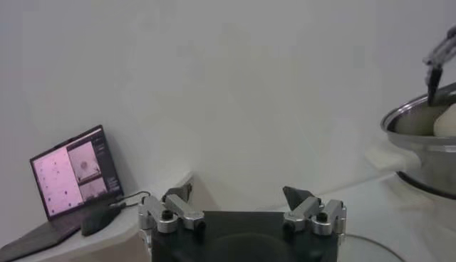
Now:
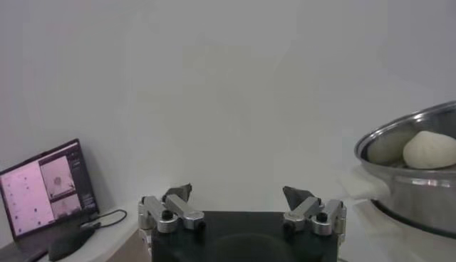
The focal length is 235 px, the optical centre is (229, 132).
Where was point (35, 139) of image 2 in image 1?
[62, 126]
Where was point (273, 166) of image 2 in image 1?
[292, 148]
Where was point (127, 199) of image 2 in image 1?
[149, 182]
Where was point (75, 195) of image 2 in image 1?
[101, 178]
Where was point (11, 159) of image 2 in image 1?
[42, 145]
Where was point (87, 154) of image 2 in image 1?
[111, 140]
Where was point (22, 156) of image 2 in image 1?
[51, 143]
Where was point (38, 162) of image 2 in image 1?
[66, 148]
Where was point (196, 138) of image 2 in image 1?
[214, 121]
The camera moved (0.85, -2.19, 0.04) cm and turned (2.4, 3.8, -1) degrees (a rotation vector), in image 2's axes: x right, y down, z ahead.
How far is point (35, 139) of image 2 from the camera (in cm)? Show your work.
Same point in image 1: (62, 126)
Lens distortion: small
Without the rotation = (62, 126) rotated by (-2.4, -3.8, 1) degrees = (37, 133)
Parallax in y = 133 - 139 = -6 px, too small to triangulate
Depth ≈ 81.6 cm
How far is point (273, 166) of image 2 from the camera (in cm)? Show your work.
Same point in image 1: (292, 148)
Lens distortion: small
Without the rotation = (292, 148) rotated by (-2.4, -3.8, 1) degrees = (275, 159)
Parallax in y = 159 - 166 = -7 px, too small to triangulate
Depth ≈ 67.9 cm
